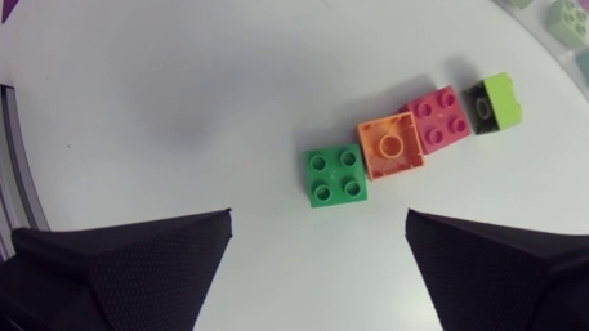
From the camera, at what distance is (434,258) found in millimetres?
83

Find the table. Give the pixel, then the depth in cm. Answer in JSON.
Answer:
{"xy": [179, 54], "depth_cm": 18.7}

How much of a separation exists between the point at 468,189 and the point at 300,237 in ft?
0.37

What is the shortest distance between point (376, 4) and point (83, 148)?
254 millimetres

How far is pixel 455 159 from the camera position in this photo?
166mm

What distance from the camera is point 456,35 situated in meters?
0.16

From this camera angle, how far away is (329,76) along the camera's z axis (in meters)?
0.17

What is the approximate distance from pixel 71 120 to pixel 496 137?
336mm

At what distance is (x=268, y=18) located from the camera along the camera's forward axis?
179 millimetres

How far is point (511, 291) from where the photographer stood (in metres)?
0.04

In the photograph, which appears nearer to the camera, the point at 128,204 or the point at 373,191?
the point at 373,191

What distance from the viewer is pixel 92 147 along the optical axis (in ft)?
0.65

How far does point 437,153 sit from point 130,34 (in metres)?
0.24

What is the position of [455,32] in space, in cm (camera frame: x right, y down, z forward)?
(10.9, -9.0, 16.3)

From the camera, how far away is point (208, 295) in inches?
7.38

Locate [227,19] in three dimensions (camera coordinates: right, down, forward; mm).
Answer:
(-49, -100, 182)
